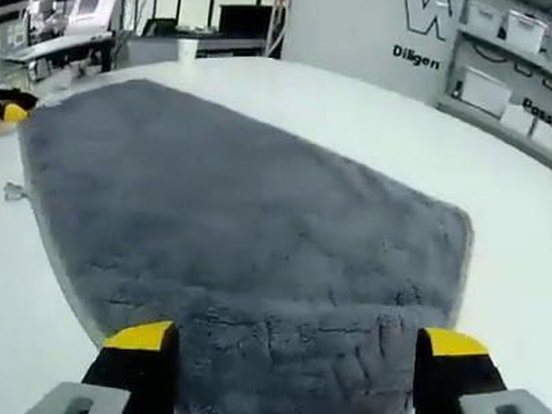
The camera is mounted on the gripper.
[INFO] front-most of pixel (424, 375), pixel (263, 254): Pixel (424, 375).
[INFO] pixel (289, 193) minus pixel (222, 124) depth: -4.8 in.
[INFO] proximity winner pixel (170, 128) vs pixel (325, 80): Pixel (170, 128).
